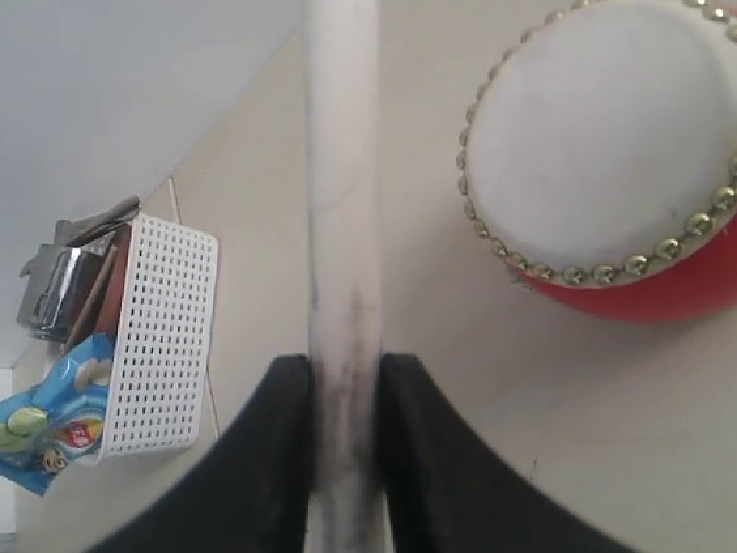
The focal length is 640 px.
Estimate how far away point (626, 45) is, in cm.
24.3
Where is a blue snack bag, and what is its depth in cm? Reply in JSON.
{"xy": [34, 433], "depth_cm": 50.0}
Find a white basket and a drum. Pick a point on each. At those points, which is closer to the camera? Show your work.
White basket: pixel (153, 416), depth ≈ 54.3 cm
Drum: pixel (609, 141), depth ≈ 23.9 cm
Depths: 23.9 < 54.3
Closer: drum
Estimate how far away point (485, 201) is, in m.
0.273
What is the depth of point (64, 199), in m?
0.689
